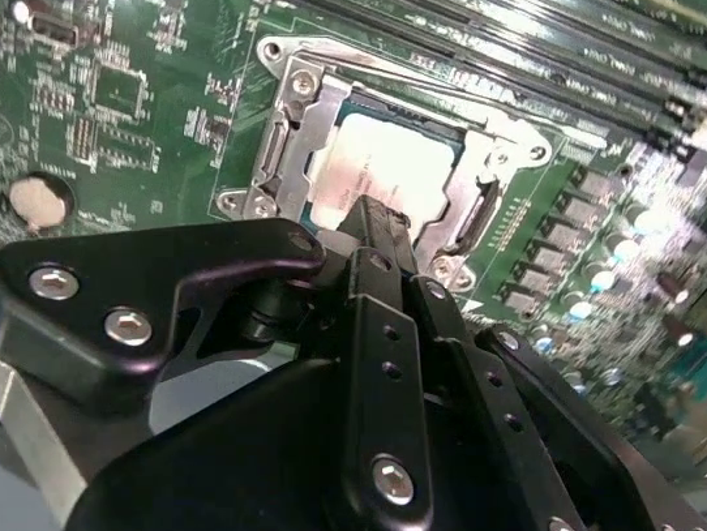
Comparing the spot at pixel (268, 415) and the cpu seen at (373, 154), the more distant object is the cpu seen at (373, 154).
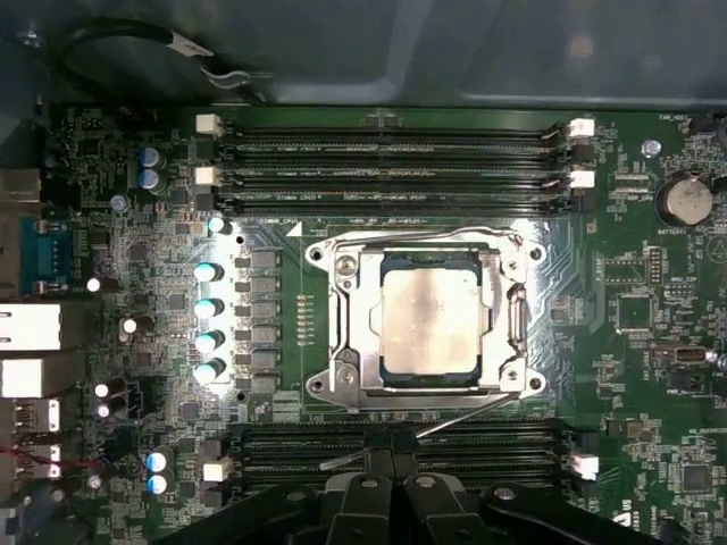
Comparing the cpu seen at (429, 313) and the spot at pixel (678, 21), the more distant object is the cpu seen at (429, 313).
